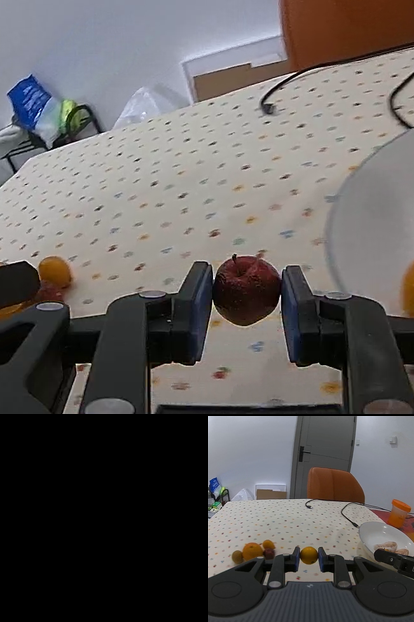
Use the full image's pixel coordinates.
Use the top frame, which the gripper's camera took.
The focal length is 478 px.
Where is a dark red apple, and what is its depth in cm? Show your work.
Location: (247, 291)
Edge pixels: (240, 326), (252, 256)
Span in the image = √((252 - 240)² + (326 - 256)²) = 71 px
Real span ≈ 2.0 cm
Depth = focal length · real span / span in the image = 478 · 2.0 / 71 = 13.5 cm
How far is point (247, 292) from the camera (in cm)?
12.6
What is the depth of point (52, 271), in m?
0.31
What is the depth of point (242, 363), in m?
0.21
